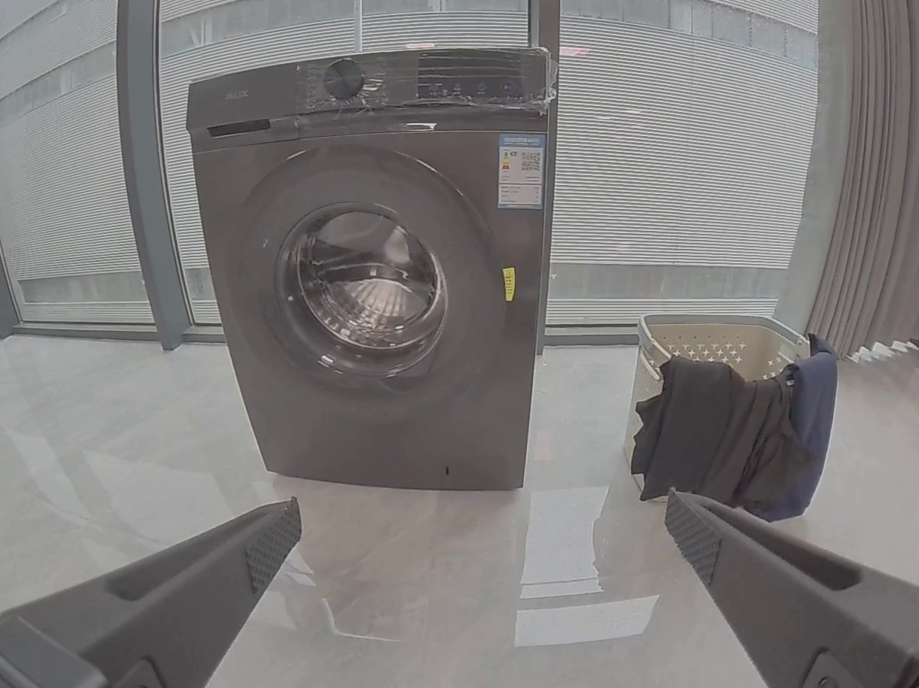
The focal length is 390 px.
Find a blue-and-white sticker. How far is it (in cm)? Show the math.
Location: (522, 150)
Endpoints: (521, 134), (521, 207)
Size in pixels = 207 - 134 = 73 px
Real size ≈ 10.7 cm
Distance from the camera = focal length × real size / size in pixels = 390 × 10.7 / 73 = 57.2 cm
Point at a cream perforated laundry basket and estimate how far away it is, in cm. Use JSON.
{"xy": [758, 347], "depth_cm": 83.1}
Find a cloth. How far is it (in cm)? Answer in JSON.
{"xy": [718, 435], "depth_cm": 60.4}
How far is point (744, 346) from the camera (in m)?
0.85
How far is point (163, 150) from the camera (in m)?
1.21
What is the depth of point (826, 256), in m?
1.08
